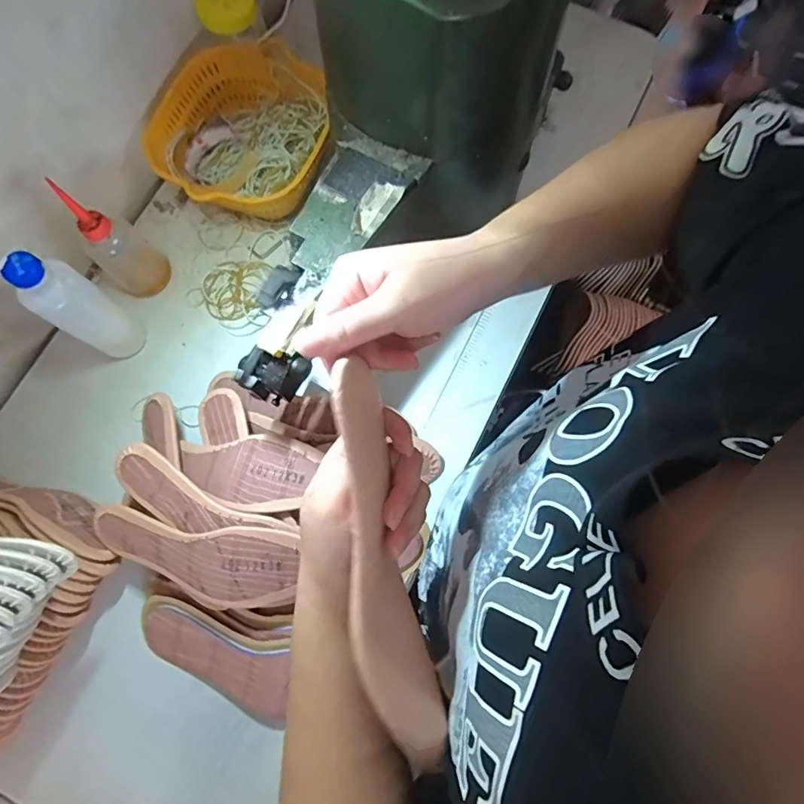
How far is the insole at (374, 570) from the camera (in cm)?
29.0
